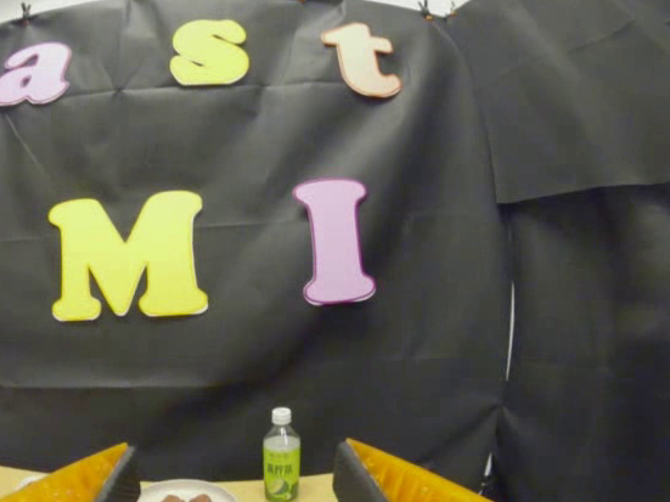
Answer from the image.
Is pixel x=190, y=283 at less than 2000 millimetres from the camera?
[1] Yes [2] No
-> [1]
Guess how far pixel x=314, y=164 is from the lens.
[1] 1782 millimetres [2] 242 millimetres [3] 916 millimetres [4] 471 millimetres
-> [3]
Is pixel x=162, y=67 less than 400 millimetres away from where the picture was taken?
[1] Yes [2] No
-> [2]
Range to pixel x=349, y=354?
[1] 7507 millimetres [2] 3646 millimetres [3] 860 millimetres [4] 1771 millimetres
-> [3]
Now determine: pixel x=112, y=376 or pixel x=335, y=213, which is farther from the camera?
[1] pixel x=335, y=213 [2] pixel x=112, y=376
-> [1]
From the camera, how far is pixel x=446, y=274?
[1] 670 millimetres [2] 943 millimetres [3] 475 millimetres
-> [2]
